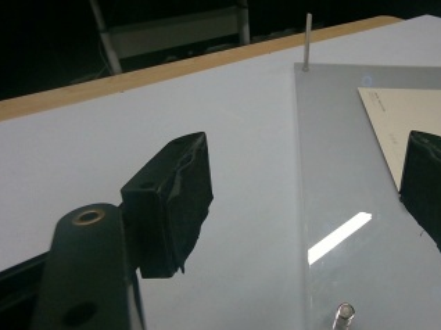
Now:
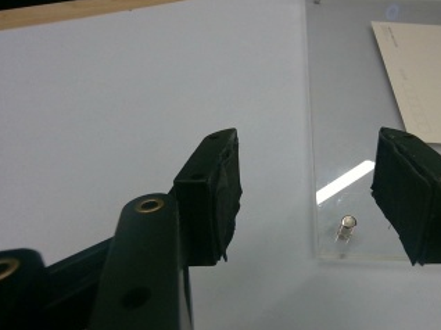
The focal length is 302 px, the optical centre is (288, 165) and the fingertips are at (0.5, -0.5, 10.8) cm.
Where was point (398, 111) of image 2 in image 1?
[390, 175]
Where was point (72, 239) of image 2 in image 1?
out of view
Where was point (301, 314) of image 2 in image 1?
out of view
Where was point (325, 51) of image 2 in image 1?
[314, 120]
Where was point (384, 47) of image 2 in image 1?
[373, 113]
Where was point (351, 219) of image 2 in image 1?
[348, 308]
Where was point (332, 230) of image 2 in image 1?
[328, 321]
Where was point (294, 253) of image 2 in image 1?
out of view
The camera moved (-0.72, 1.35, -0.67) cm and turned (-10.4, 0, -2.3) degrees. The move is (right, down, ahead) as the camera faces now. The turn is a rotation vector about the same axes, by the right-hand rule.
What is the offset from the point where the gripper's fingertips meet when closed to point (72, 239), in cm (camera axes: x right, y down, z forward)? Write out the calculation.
Same point in image 1: out of view, so can't triangulate
Estimated depth ≈ 14.7 cm
Right of the camera = (x - centre x) * depth / focal length = (72 - 288) * 14.7 / 302 = -10.5 cm
Down from the camera = (y - centre y) * depth / focal length = (239 - 165) * 14.7 / 302 = 3.6 cm
From the fingertips = (right, down, depth) - fingertips = (-10.5, 3.6, 14.7) - (0.5, -0.5, 10.8) = (-11.0, 4.1, 3.9) cm
Between the fingers? no
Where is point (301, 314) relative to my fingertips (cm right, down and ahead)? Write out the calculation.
Same point in image 1: out of view, so can't triangulate
Estimated depth ≈ 13.4 cm
Right of the camera = (x - centre x) * depth / focal length = (301 - 288) * 13.4 / 302 = 0.6 cm
Down from the camera = (y - centre y) * depth / focal length = (314 - 165) * 13.4 / 302 = 6.6 cm
From the fingertips = (right, down, depth) - fingertips = (0.6, 6.6, 13.4) - (0.5, -0.5, 10.8) = (0.1, 7.1, 2.6) cm
Between the fingers? no
